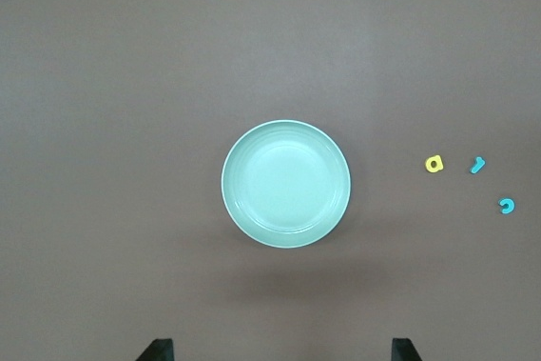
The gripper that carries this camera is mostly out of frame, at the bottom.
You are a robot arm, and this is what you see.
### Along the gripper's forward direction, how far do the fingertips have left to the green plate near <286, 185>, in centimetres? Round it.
The green plate near <286, 185>: 43 centimetres.

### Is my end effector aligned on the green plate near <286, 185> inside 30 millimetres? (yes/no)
No.

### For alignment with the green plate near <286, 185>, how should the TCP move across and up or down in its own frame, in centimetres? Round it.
Move the gripper 2 centimetres left and 6 centimetres up.

